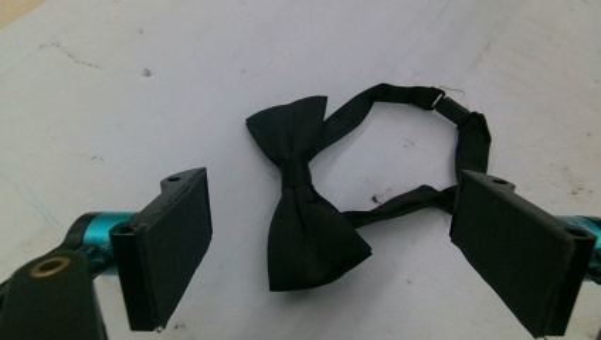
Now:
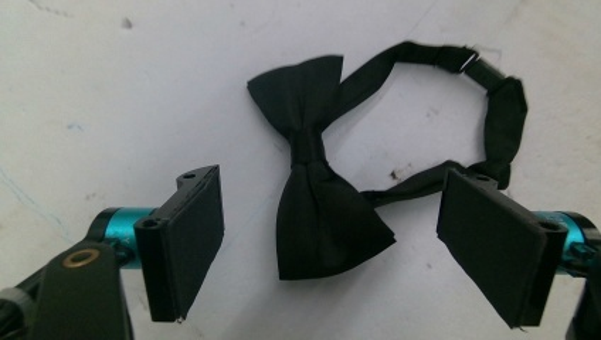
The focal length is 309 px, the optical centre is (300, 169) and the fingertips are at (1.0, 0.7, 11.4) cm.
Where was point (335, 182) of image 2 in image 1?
[319, 203]
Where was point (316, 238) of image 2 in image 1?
[302, 252]
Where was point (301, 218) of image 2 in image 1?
[289, 235]
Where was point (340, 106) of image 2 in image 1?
[326, 139]
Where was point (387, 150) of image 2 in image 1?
[369, 177]
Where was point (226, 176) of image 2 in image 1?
[225, 199]
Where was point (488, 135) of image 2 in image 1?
[458, 162]
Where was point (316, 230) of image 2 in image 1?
[303, 245]
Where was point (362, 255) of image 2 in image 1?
[342, 268]
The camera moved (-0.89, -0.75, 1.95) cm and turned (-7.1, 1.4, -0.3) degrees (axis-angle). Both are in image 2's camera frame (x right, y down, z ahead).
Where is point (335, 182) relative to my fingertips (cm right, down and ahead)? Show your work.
Match in image 1: (319, 203)
Lens distortion: small
Corrected for the turn = (319, 203) rotated by (7.1, -1.4, 0.3) degrees = (311, 165)
Disparity in x = 311 - 335 = -24 px
Pixels from centre = 311 - 300 = 11 px
Depth = (focal length · move right - pixels from centre · move ahead) / disparity = (309 · (-0.89) - 11 · 1.95) / (-24) = (-275.01 - 21.45) / (-24) = -296.46 / (-24) = 12.4 cm
Right of the camera = (x - centre x) · depth / focal length = (335 - 300) · 12.4 / 309 = 1.4 cm
Down from the camera = (y - centre y) · depth / focal length = (182 - 169) · 12.4 / 309 = 0.5 cm
From the fingertips = (right, down, depth) - fingertips = (1.4, 0.5, 12.4) - (1.0, 0.7, 11.4) = (0.4, -0.2, 1.0) cm
Between the fingers? maybe
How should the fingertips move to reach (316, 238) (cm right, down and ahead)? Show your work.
Match in image 1: (302, 252)
Lens distortion: small
Corrected for the turn = (302, 252) rotated by (7.1, -1.4, 0.3) degrees = (294, 212)
Disparity in y = 212 - 238 = -26 px
Pixels from centre = 212 - 169 = 43 px
Depth = (focal length · move down - pixels from centre · move ahead) / disparity = (309 · (-0.75) - 43 · 1.95) / (-26) = (-231.75 - 83.85) / (-26) = -315.6 / (-26) = 12.1 cm
Right of the camera = (x - centre x) · depth / focal length = (316 - 300) · 12.1 / 309 = 0.6 cm
Down from the camera = (y - centre y) · depth / focal length = (238 - 169) · 12.1 / 309 = 2.7 cm
From the fingertips = (right, down, depth) - fingertips = (0.6, 2.7, 12.1) - (1.0, 0.7, 11.4) = (-0.4, 2.0, 0.7) cm
Between the fingers? no
